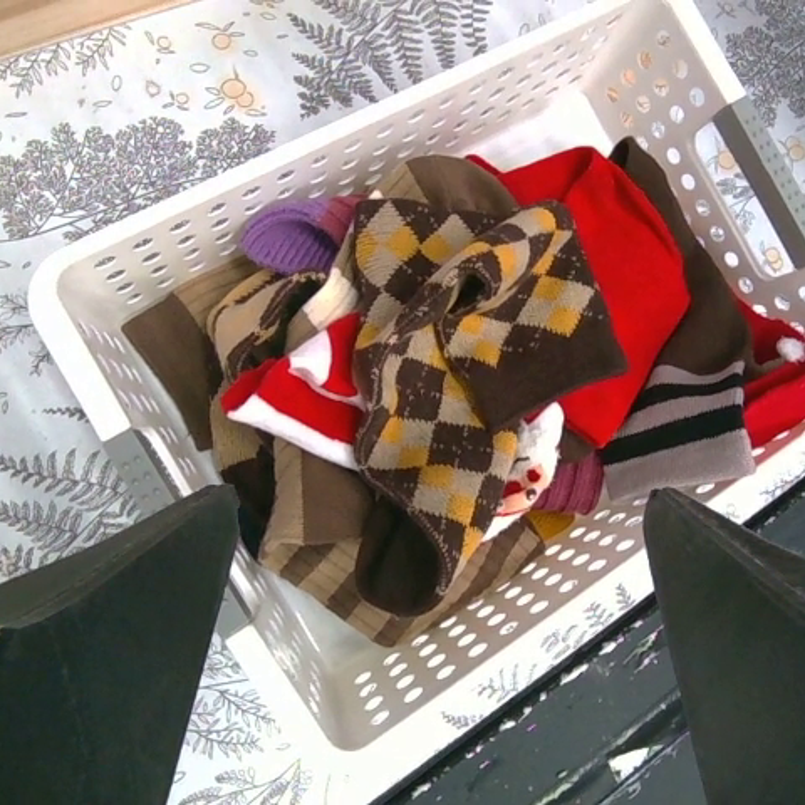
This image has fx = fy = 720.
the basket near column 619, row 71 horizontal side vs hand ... Right.
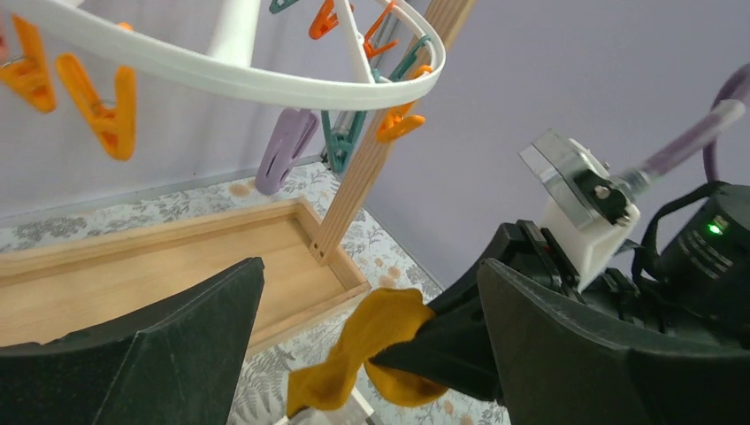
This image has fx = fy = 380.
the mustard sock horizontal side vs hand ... Right.
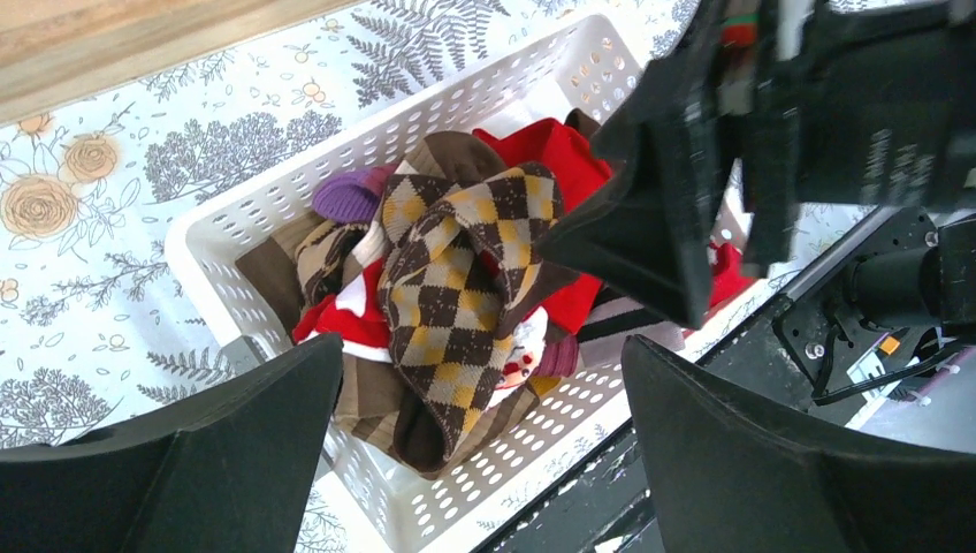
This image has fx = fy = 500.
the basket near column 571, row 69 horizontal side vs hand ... Right.
